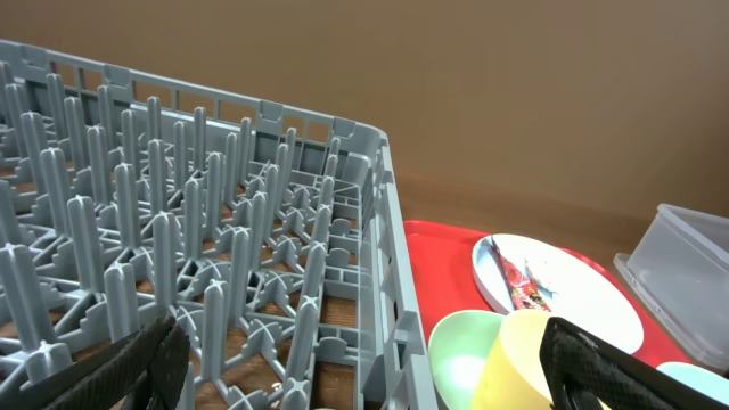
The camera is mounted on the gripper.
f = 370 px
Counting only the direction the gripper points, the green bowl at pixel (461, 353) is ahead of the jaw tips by 0.148 m.
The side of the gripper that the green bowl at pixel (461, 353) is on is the right.
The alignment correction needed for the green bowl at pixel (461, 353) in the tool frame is 0.080 m right and 0.170 m down.
